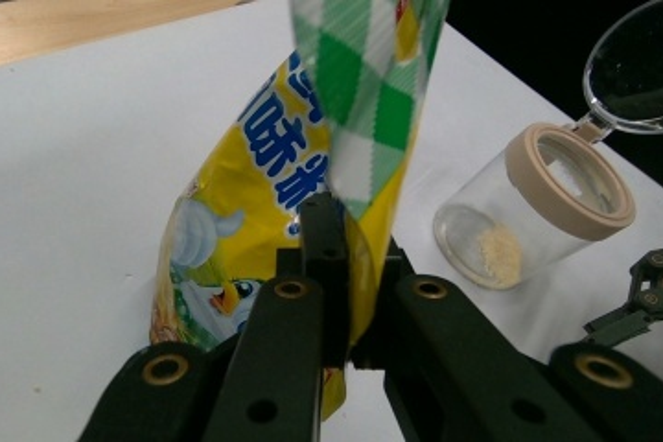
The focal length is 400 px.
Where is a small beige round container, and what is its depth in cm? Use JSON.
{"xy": [546, 203], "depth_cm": 22.3}
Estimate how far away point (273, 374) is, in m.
0.055
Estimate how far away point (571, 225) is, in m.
0.222
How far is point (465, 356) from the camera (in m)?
0.058
